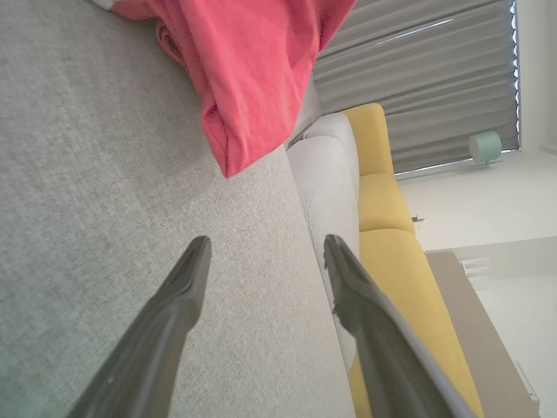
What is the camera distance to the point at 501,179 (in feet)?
8.67

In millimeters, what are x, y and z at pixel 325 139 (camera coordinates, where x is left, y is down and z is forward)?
(-240, -356, 1485)

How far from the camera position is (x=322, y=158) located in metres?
1.11

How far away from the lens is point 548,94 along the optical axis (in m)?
2.87

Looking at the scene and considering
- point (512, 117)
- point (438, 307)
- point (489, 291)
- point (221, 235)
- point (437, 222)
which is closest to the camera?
point (221, 235)

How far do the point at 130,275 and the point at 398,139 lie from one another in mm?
3717

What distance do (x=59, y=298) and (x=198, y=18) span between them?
0.415 ft

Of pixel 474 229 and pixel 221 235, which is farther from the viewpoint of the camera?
pixel 474 229

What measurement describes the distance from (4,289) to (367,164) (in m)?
2.87

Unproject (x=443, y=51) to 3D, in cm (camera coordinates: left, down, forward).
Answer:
(-170.3, -162.8, 299.9)

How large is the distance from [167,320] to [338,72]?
3.68 meters

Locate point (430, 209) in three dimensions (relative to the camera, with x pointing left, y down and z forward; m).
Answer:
(-1.293, 0.004, 2.449)

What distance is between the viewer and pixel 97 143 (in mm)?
121

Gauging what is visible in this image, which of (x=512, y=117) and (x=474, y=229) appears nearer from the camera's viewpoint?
(x=474, y=229)

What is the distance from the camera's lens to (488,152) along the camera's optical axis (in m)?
2.78

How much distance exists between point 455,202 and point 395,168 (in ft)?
3.97

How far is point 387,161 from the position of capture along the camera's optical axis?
2.74m

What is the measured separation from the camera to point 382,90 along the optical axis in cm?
327.4

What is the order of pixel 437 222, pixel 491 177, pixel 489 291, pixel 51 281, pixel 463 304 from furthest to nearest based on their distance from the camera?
pixel 491 177 > pixel 437 222 > pixel 489 291 > pixel 463 304 > pixel 51 281

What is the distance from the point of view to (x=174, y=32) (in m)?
0.14

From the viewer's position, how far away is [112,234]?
12.1 cm

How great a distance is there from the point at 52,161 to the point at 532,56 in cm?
400.2

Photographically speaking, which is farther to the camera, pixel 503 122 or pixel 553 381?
pixel 503 122
